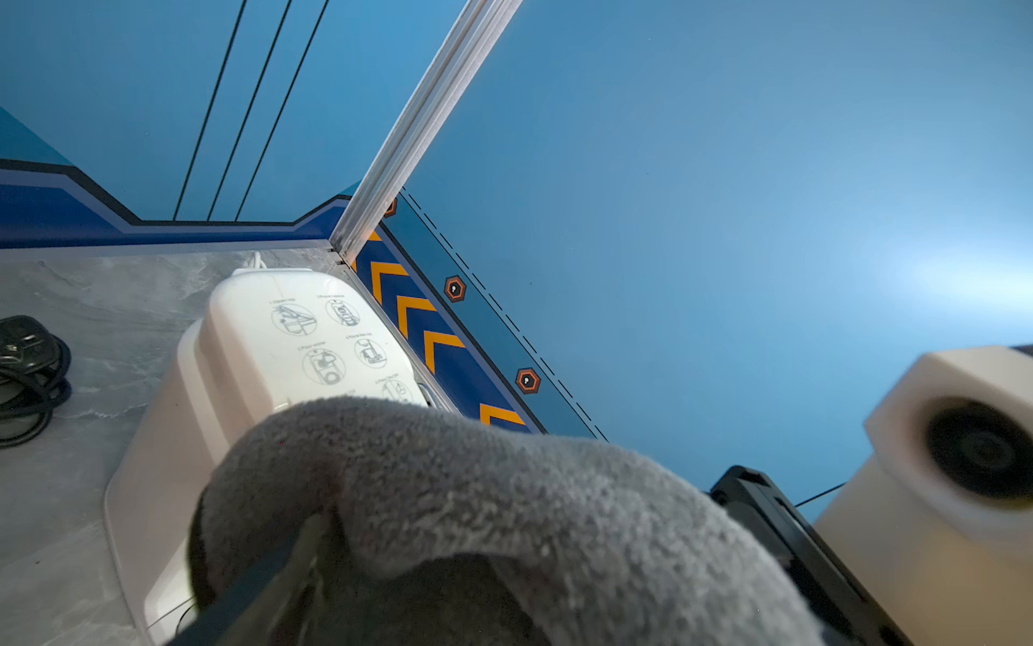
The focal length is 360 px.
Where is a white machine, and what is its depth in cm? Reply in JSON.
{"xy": [288, 339], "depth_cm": 20.5}
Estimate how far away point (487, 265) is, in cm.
61.5
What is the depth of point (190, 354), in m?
0.202
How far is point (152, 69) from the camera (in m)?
0.329
